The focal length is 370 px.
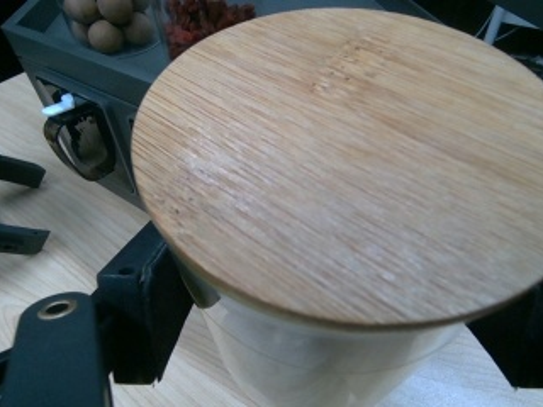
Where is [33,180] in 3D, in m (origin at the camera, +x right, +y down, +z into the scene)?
(-0.231, -0.022, 0.366)

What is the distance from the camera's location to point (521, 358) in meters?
0.068

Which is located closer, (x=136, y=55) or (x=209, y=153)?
(x=209, y=153)

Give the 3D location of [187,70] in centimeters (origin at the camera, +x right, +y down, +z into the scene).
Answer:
(-1.7, -2.8, 7.7)

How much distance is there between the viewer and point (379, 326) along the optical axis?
0.045 m

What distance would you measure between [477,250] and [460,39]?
0.053m

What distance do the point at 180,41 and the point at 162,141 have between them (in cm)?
16.6

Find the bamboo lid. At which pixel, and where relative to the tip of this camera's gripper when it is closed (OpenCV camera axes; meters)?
(362, 160), offset (0.001, -0.014, -0.051)

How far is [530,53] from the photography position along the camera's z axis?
5.722ft

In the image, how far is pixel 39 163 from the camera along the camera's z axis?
0.403m

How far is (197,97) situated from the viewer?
0.072 m

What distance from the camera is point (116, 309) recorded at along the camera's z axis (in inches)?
2.74

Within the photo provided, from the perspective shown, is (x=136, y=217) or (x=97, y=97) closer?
(x=97, y=97)

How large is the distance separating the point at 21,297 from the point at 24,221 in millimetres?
86

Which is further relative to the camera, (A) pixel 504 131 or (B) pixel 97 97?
(B) pixel 97 97

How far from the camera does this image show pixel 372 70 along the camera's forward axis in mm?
75

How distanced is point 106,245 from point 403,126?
0.306 m

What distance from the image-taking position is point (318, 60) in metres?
0.078
